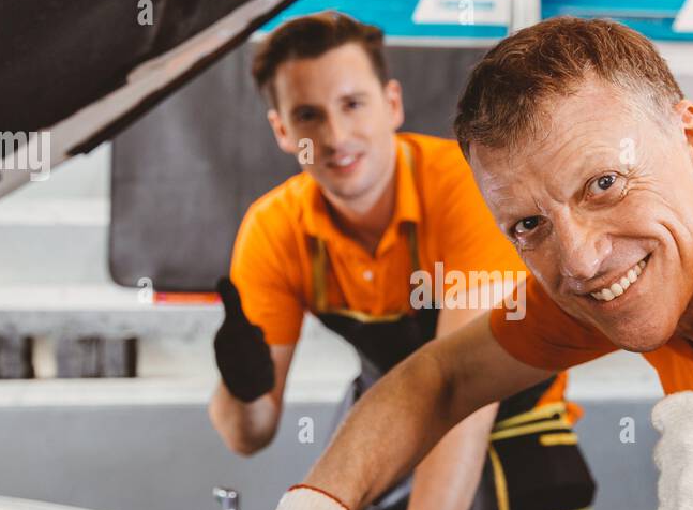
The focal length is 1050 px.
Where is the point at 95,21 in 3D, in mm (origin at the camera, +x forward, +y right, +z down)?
(1343, -298, -278)

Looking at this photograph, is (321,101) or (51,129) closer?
(51,129)

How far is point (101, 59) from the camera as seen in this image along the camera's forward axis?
143cm

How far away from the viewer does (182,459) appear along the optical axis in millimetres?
2099

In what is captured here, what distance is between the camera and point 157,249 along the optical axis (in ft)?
6.98

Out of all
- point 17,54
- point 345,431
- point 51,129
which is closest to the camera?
point 345,431

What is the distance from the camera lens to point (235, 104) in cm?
211

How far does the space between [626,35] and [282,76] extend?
41.2 inches

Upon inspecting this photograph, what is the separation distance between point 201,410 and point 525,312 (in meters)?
1.09

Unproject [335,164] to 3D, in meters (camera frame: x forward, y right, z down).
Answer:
(1.89, -0.02, -0.16)

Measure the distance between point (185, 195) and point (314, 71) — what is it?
15.5 inches

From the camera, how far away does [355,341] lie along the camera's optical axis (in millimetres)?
1992

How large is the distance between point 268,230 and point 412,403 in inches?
37.3

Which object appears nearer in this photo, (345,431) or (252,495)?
(345,431)

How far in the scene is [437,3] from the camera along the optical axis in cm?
212

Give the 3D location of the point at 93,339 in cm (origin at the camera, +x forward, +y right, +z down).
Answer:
(214, -49, 17)

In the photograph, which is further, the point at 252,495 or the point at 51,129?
the point at 252,495

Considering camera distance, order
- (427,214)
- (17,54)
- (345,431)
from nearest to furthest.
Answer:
(345,431) < (17,54) < (427,214)

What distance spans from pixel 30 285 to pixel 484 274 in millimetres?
944

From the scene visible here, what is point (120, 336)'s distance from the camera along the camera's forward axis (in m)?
2.14

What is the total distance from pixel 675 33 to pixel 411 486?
107 cm

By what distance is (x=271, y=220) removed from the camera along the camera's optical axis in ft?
6.70

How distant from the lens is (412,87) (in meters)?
2.11
